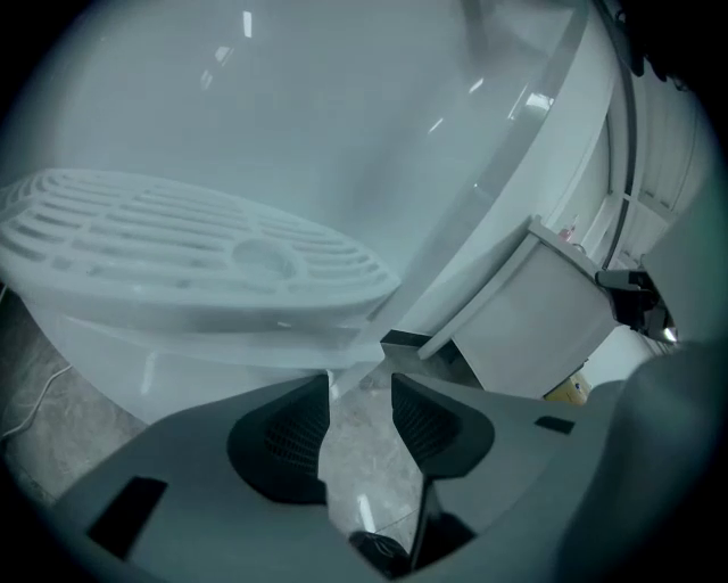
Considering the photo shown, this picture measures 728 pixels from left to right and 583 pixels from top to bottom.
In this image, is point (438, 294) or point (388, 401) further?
point (438, 294)

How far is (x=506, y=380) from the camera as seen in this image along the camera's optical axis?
1.641 feet

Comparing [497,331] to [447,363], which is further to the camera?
[447,363]

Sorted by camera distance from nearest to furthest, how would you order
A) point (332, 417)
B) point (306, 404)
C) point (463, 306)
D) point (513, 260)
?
point (306, 404)
point (332, 417)
point (513, 260)
point (463, 306)

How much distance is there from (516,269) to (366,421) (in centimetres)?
74.6

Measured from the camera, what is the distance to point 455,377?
0.82 metres

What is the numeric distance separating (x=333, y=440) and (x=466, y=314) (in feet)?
2.20

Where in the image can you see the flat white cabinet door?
[547,314]

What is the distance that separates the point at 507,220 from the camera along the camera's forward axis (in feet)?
1.53

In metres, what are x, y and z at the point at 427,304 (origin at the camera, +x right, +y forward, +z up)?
(0.251, 0.646, -0.052)

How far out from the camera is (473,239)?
19.31 inches

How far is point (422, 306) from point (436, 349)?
0.906ft

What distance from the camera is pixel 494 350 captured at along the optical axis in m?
0.56

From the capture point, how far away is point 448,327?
28.70 inches

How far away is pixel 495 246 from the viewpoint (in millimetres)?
535

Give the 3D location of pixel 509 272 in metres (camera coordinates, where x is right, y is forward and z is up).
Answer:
(0.560, 0.540, 0.072)

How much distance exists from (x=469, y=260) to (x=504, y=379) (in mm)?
485

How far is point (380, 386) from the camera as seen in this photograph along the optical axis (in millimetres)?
568
